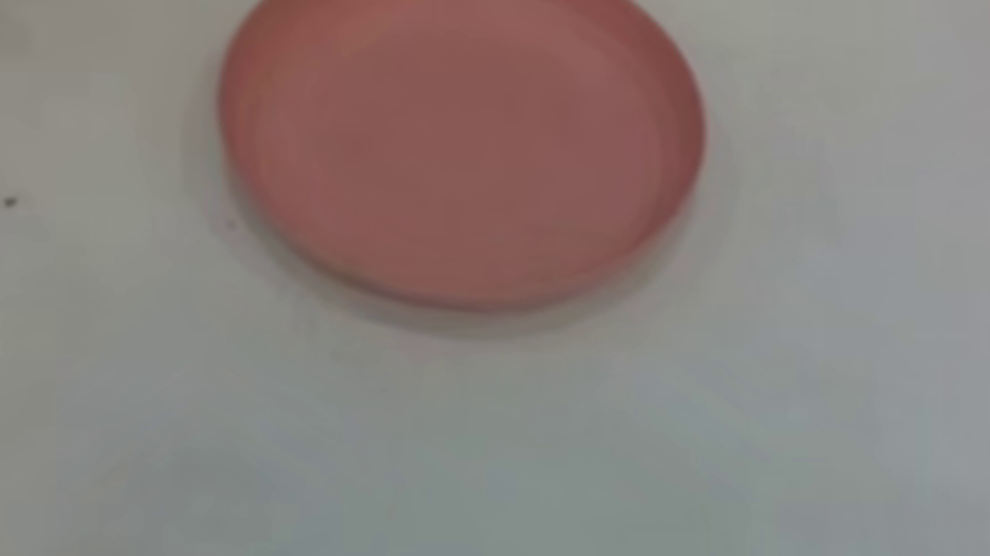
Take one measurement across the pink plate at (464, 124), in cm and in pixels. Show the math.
Real span ≈ 20.3 cm
Opposite edges: (222, 125), (704, 125)
Span in pixels = 704 − 222 = 482 px
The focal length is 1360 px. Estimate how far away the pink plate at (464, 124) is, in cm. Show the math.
Depth = focal length × real span ÷ span in pixels = 1360 × 20.3 ÷ 482 = 57.3 cm
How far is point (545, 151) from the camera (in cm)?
57.9
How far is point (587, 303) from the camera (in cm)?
54.3
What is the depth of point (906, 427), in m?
0.525
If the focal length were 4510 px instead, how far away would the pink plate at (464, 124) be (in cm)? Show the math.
Depth = focal length × real span ÷ span in pixels = 4510 × 20.3 ÷ 482 = 189.9 cm
